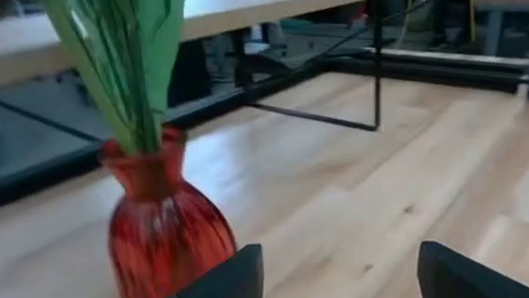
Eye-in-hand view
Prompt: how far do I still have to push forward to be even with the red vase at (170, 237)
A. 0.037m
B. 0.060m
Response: B.

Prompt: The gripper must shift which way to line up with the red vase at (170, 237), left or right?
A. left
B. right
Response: A.

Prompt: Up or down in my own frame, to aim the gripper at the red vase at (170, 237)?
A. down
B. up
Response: A.

